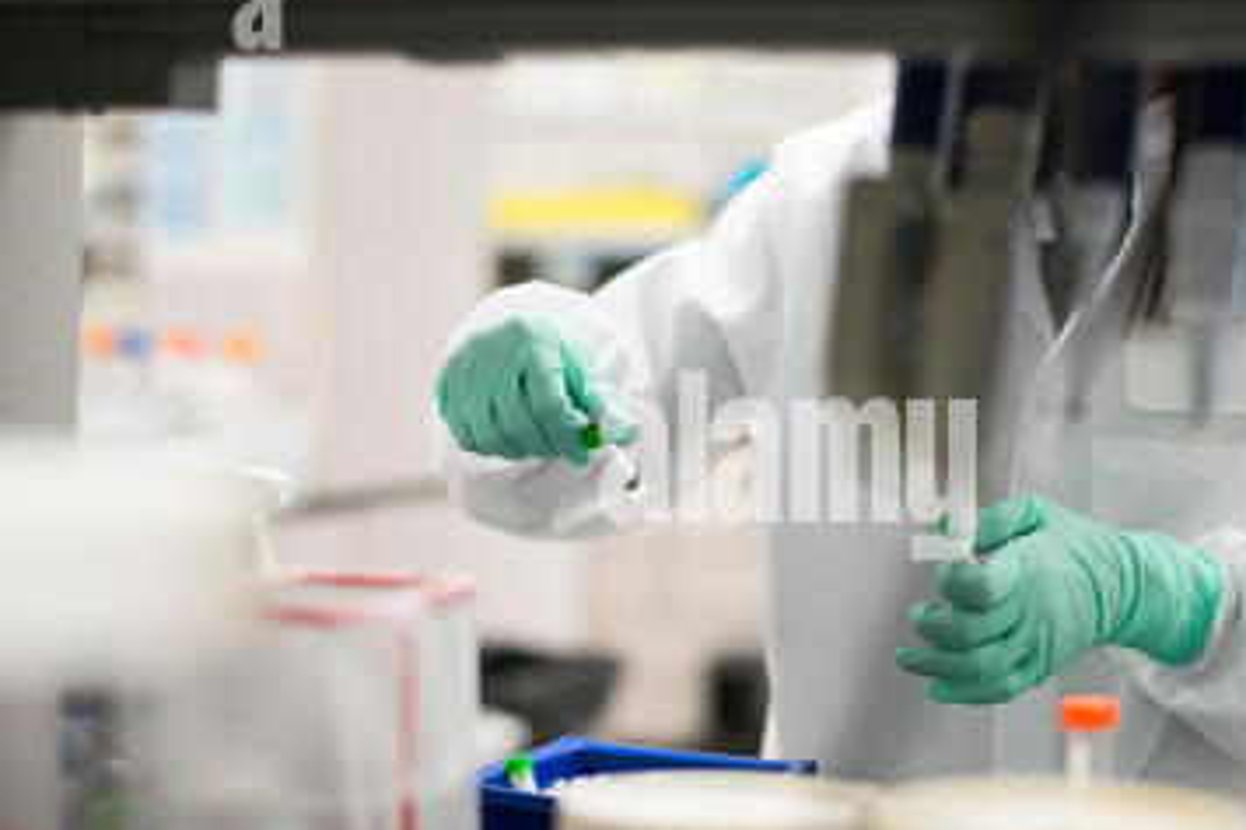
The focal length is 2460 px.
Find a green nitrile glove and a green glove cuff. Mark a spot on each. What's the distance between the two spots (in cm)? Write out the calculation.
Green nitrile glove: at (1058, 600), depth ≈ 132.1 cm
Green glove cuff: at (1167, 600), depth ≈ 137.2 cm
Difference across the image ≈ 6.6 cm
Depth difference = 137.2 - 132.1 = 5.1 cm
Distance = sqrt(difference across the image^2 + depth difference^2) = sqrt(6.6^2 + 5.1^2) = 8.3 cm
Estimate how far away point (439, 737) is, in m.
1.041
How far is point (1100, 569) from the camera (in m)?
1.346
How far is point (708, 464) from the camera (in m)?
1.691
